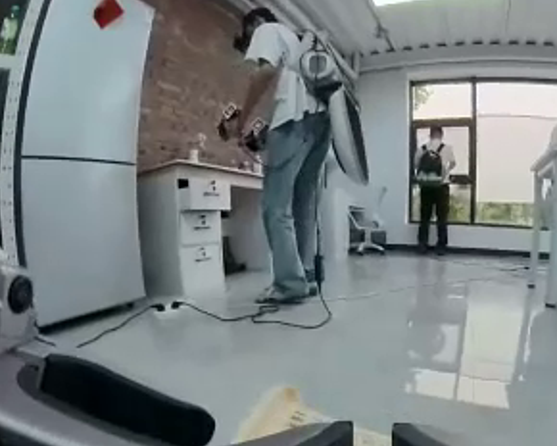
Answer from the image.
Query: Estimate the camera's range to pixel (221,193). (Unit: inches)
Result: 72.0 in
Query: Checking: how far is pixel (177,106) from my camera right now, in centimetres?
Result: 234.6 cm
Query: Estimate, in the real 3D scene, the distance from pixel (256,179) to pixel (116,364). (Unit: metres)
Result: 1.653 m
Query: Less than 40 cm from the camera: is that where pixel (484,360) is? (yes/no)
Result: No
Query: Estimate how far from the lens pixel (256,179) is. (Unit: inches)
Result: 88.7 in
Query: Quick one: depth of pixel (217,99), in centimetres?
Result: 266.9 cm
